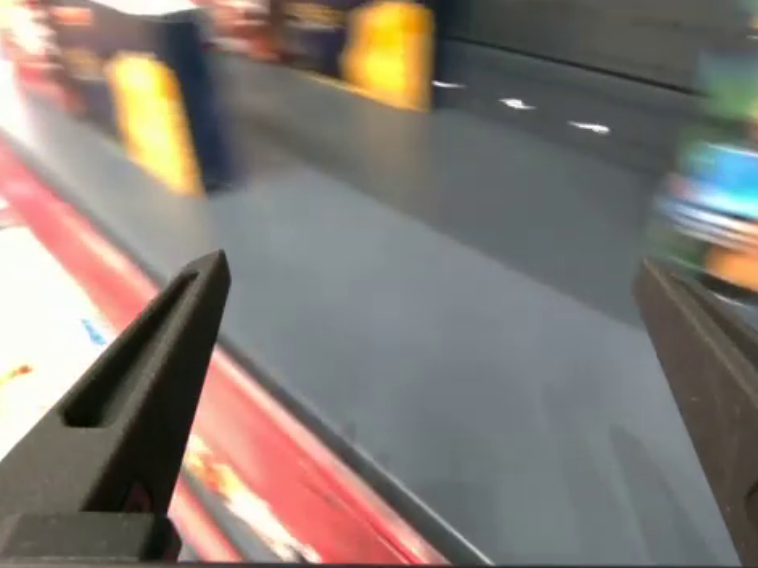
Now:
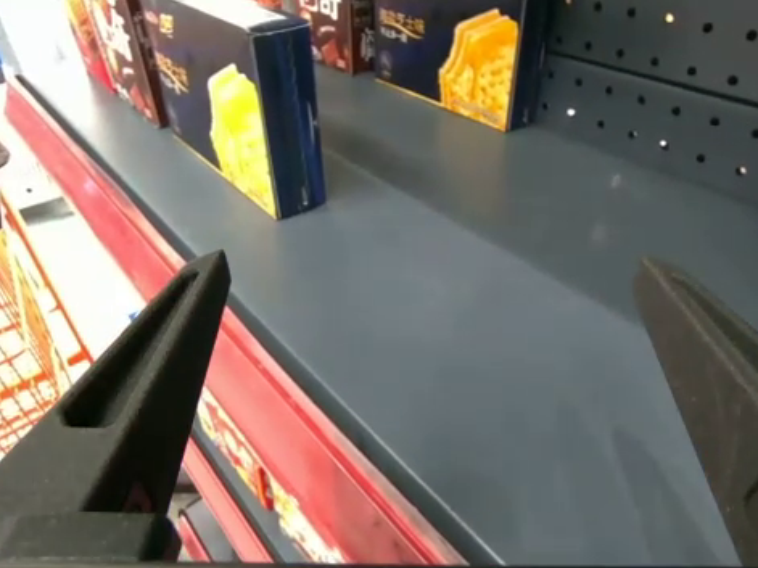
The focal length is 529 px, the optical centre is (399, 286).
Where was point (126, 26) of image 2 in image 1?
[44, 22]
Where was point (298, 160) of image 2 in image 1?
[213, 142]
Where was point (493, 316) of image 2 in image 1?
[394, 274]
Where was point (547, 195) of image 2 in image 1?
[453, 169]
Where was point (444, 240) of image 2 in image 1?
[355, 212]
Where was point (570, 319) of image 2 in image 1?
[463, 273]
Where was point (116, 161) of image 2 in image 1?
[43, 155]
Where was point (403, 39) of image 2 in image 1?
[321, 30]
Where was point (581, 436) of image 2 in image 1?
[463, 368]
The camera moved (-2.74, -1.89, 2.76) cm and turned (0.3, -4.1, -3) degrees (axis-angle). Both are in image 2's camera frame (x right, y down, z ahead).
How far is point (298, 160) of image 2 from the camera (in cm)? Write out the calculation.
In image 1: (213, 142)
Lens distortion: small
With the camera's turn undone = (213, 142) rotated by (-0.3, 4.1, 3) degrees = (262, 140)
Parallax in x = 262 - 298 = -36 px
Pixels from centre = 262 - 399 = -137 px
Depth = (focal length · move right - pixels from centre · move ahead) / parallax = (529 · (-2.74) - (-137) · 2.76) / (-36) = (-1449.46 - (-378.12)) / (-36) = -1071.34 / (-36) = 29.8 cm
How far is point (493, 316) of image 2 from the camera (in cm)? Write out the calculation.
In image 1: (394, 274)
Lens distortion: small
With the camera's turn undone = (394, 274) rotated by (-0.3, 4.1, 3) degrees = (432, 277)
Parallax in x = 432 - 493 = -61 px
Pixels from centre = 432 - 399 = 33 px
Depth = (focal length · move right - pixels from centre · move ahead) / parallax = (529 · (-2.74) - 33 · 2.76) / (-61) = (-1449.46 - 91.08) / (-61) = -1540.54 / (-61) = 25.3 cm
